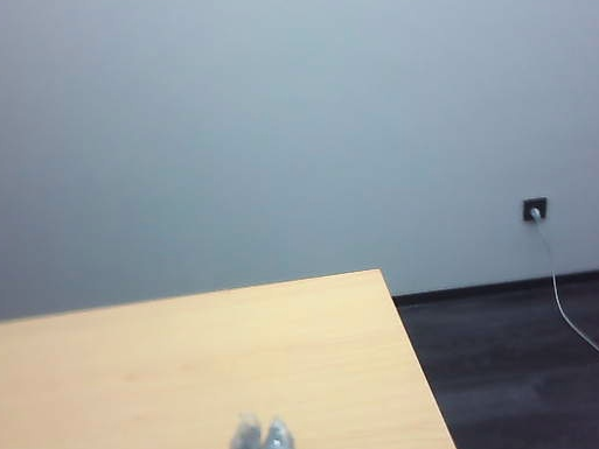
Question: From the camera's point of view, is the surface at 159,180 more than 3 meters away? Reply YES or NO.
Answer: NO

Question: From the camera's point of view, is the surface at 223,436 more than 0.93 meters away? Reply YES or NO.
Answer: NO

Question: From the camera's point of view, is the surface at 265,170 more than 3 meters away? Reply YES or NO.
Answer: NO

Question: From the camera's point of view, is the surface at 292,435 more than 0.7 meters away? Reply YES or NO.
Answer: NO

Question: From the camera's point of view, is the surface at 79,1 more than 0.7 meters away? Reply YES or NO.
Answer: YES

Question: From the camera's point of view, is the surface at 457,363 more than 3 meters away? Reply YES or NO.
Answer: NO

Question: Determine whether the surface at 251,295 is located at a distance greater than 1 meter from the camera. Reply YES or NO.
Answer: NO

Question: How far does the surface at 265,170 sit from the surface at 223,436?
Answer: Somewhere around 1.34 meters.

